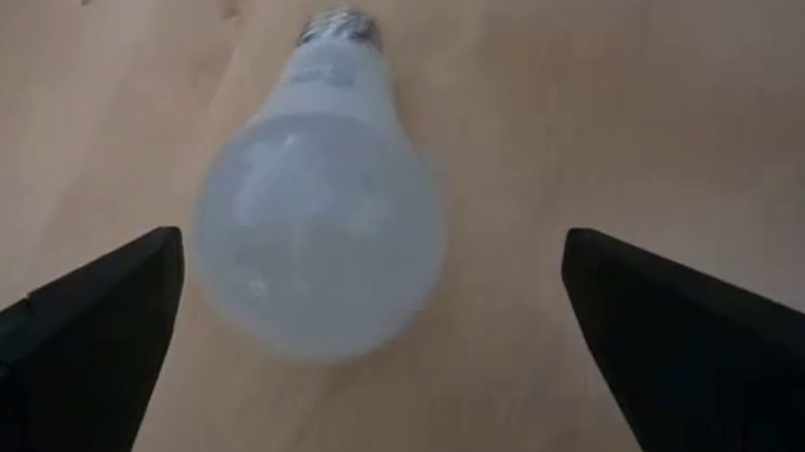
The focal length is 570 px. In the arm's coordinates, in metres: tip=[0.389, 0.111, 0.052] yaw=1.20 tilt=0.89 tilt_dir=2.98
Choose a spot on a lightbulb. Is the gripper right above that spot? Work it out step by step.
Lightbulb: at (315, 228)
Going straight down, the gripper lands at: (404, 313)
Gap right in the picture ≈ -0.011 m
Gap up in the picture ≈ 0.007 m
Picture right, in the arm's axes = (cos(yaw), sin(yaw)) = (cos(1.20), sin(1.20)) = (0.362, 0.932)
Picture up, in the arm's axes = (-sin(yaw), cos(yaw)) = (-0.932, 0.362)
Move = gap right × picture right + gap up × picture up = -0.011 × (0.362, 0.932) + 0.007 × (-0.932, 0.362) = (-0.011, -0.008) m
Goal = tip + move = (0.389, 0.111) + (-0.011, -0.008) = (0.378, 0.103) m
Length of the move = √((-0.011)² + (-0.008)²) = 0.014 m
Lined up (within 0.02 m)? 0.014 < 0.02, so yes
